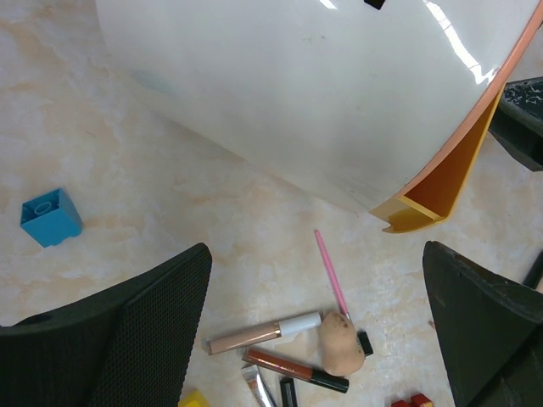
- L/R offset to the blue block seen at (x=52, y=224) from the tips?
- Left: 213 mm.
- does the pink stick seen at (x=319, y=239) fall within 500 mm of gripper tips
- Yes.
